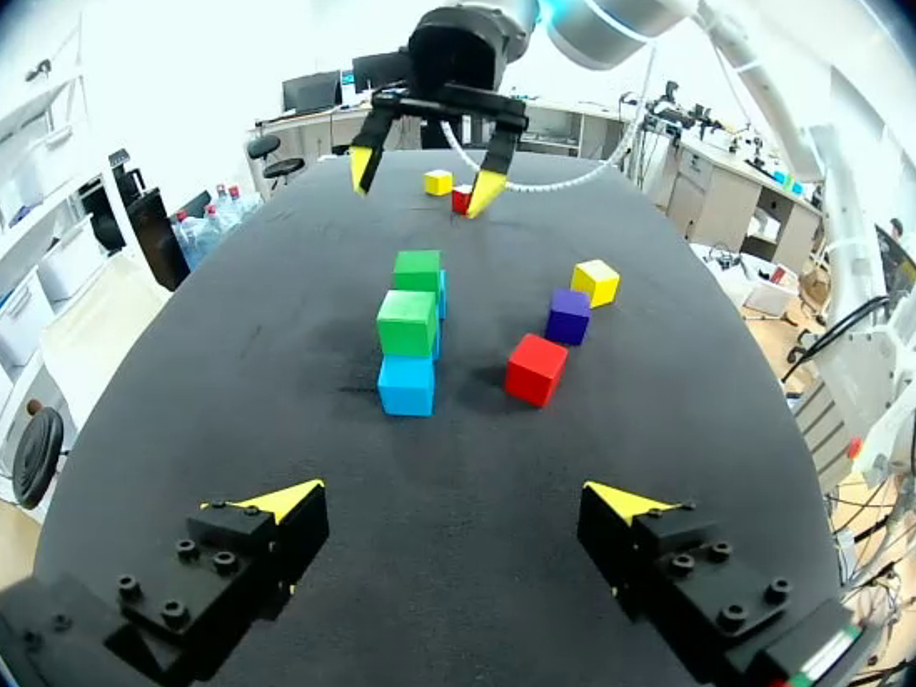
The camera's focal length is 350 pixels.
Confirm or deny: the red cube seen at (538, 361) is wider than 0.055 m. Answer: no
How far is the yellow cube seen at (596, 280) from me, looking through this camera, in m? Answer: 0.275 m
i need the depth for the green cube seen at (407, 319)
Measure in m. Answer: 0.197 m
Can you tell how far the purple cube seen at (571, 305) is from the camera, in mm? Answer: 250 mm
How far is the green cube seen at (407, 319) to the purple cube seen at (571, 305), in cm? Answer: 12.7 cm
